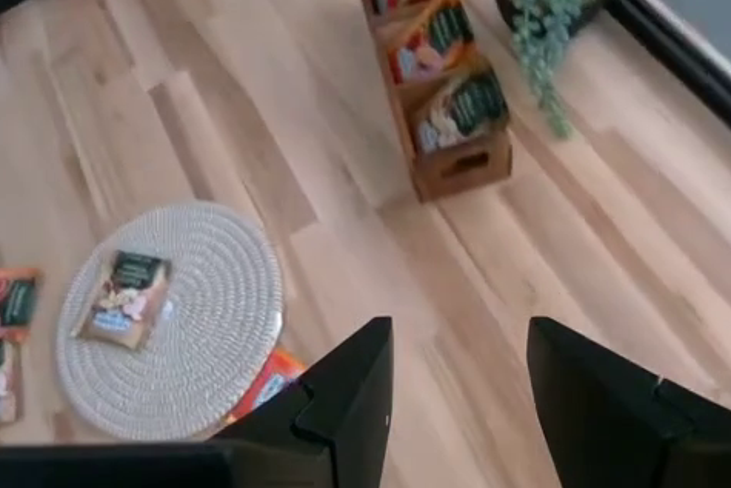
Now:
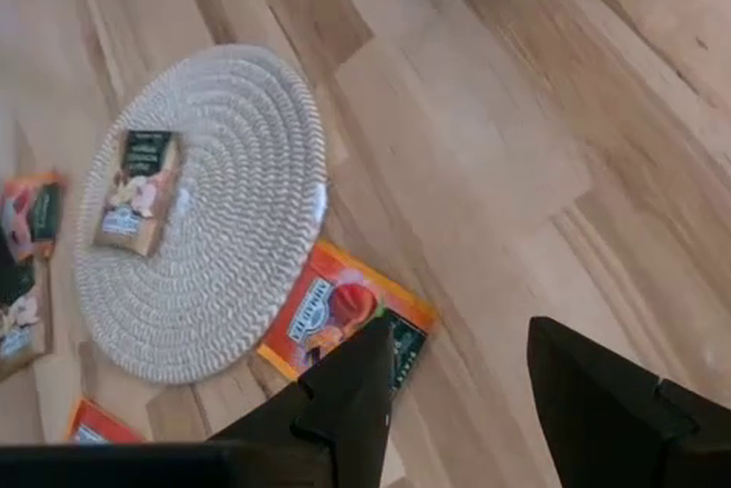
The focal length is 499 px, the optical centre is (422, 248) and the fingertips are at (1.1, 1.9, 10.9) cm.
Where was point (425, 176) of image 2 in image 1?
[349, 319]
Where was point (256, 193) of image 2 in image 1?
[230, 312]
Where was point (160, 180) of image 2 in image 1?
[150, 294]
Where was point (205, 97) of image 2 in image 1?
[187, 237]
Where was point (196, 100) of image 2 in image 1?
[179, 238]
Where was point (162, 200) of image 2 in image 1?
[150, 309]
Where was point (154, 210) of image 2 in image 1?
[143, 315]
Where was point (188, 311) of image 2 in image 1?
[170, 391]
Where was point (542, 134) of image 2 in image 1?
[415, 298]
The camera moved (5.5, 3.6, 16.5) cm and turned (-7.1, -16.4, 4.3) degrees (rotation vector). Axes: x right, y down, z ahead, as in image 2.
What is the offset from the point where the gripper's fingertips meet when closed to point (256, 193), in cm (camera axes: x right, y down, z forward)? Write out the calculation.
In image 1: (230, 312)
Lens distortion: small
With the camera's turn undone = (230, 312) rotated by (7.1, 16.4, -4.3) degrees = (385, 255)
Disparity in x = 385 - 256 = 129 px
Pixels from centre = 385 - 422 = -37 px
Depth = (focal length * move right - pixels from centre * move ahead) / disparity = (499 * 5.5 - (-37) * 16.5) / 129 = (2744.5 - (-610.5)) / 129 = 3355 / 129 = 26.0 cm
Right of the camera = (x - centre x) * depth / focal length = (256 - 422) * 26.0 / 499 = -8.6 cm
Down from the camera = (y - centre y) * depth / focal length = (193 - 248) * 26.0 / 499 = -2.9 cm
Offset = (right, down, depth) - fingertips = (-8.6, -2.9, 26.0) - (1.1, 1.9, 10.9) = (-9.7, -4.8, 15.1) cm
Between the fingers? no
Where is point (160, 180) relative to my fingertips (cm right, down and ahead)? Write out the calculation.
In image 1: (150, 294)
Lens distortion: small
With the camera's turn undone = (150, 294) rotated by (7.1, 16.4, -4.3) degrees = (317, 243)
Disparity in x = 317 - 160 = 157 px
Pixels from centre = 317 - 422 = -105 px
Depth = (focal length * move right - pixels from centre * move ahead) / disparity = (499 * 5.5 - (-105) * 16.5) / 157 = (2744.5 - (-1732.5)) / 157 = 4477 / 157 = 28.5 cm
Right of the camera = (x - centre x) * depth / focal length = (160 - 422) * 28.5 / 499 = -15.0 cm
Down from the camera = (y - centre y) * depth / focal length = (180 - 248) * 28.5 / 499 = -3.9 cm
Offset = (right, down, depth) - fingertips = (-15.0, -3.9, 28.5) - (1.1, 1.9, 10.9) = (-16.1, -5.8, 17.6) cm
Between the fingers? no
